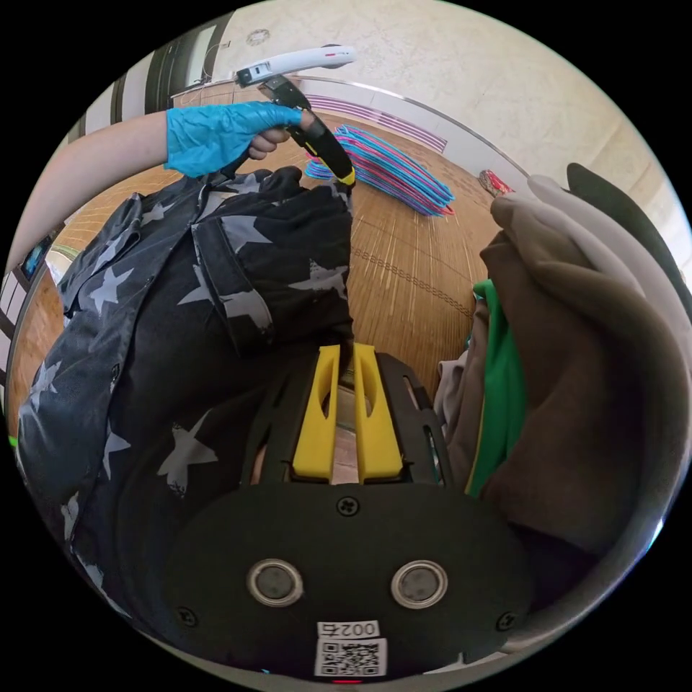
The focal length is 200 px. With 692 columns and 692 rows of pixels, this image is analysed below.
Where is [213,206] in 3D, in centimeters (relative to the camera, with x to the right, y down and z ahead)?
(-22.5, -23.7, 23.7)

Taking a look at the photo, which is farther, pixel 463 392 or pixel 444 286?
pixel 444 286

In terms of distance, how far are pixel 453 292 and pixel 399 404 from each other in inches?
13.21

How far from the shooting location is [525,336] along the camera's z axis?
0.329 ft

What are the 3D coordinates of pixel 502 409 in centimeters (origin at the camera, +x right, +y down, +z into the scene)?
(11.7, 4.5, 12.4)

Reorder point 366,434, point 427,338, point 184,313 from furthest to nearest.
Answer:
point 427,338, point 184,313, point 366,434

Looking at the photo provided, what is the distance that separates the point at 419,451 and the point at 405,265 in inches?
12.56

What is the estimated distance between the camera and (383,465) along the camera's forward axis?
6.0 cm

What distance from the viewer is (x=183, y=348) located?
0.157 metres

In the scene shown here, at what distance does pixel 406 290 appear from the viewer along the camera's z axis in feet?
0.966

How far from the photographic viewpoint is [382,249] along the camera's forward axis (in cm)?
31.4

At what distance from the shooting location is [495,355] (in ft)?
0.512

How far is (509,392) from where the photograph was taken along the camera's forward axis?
12.2 cm

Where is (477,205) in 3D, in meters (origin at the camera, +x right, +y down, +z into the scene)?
(0.637, -0.722, 0.727)

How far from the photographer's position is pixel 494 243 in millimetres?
150

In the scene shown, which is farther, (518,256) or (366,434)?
(518,256)

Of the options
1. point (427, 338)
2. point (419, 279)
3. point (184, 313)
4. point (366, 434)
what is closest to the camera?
point (366, 434)

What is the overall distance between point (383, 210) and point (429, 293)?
23.1 centimetres

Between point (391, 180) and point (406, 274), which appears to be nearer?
point (406, 274)

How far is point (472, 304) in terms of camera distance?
1.135 feet

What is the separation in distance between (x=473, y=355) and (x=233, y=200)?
1.368ft

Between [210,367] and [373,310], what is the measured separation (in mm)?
200

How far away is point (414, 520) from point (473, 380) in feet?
0.561
